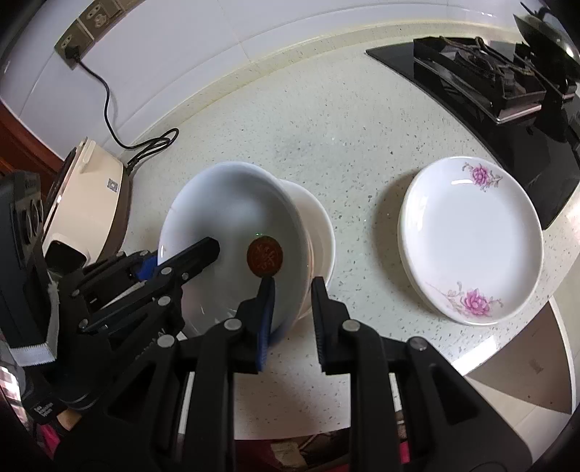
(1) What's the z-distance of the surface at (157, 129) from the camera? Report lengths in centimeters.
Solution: approx. 40.8 cm
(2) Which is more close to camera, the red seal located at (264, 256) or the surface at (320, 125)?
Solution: the red seal located at (264, 256)
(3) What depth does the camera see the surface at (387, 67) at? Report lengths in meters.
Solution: approx. 0.294 m
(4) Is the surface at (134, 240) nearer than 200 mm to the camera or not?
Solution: no
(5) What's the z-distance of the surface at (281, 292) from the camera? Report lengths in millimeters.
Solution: approx. 127 mm
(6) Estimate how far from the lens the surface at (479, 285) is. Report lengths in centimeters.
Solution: approx. 12.9 cm
